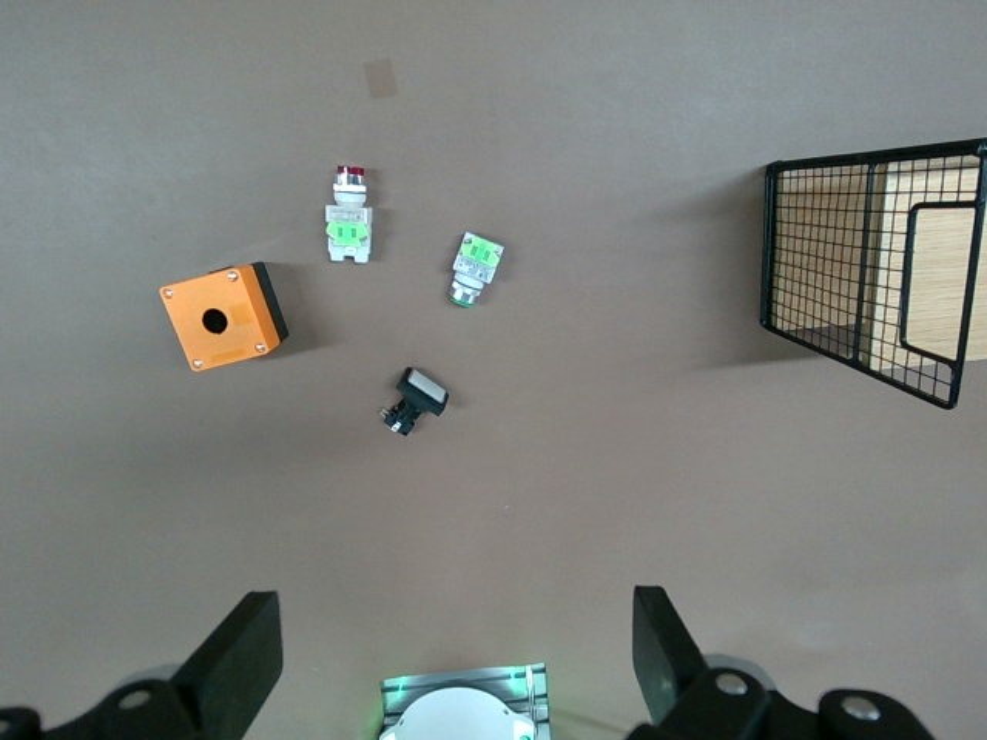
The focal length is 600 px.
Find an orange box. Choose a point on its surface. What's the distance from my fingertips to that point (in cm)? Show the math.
Where the fingertips would meet: at (460, 602), depth ≈ 16.4 cm
Orange box: at (224, 312), depth ≈ 50.8 cm
Ahead = object depth − fingertip depth = 50.8 − 16.4 = 34.4 cm
Right of the fingertips ≈ -22.4 cm
Down from the fingertips ≈ -11.8 cm
Distance = √(ahead² + right² + down²) = √(34.4² + (-22.4)² + (-11.8)²) = 42.7 cm
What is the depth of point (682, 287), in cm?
58.5
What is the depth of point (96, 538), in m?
0.635
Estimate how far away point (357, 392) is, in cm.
60.1
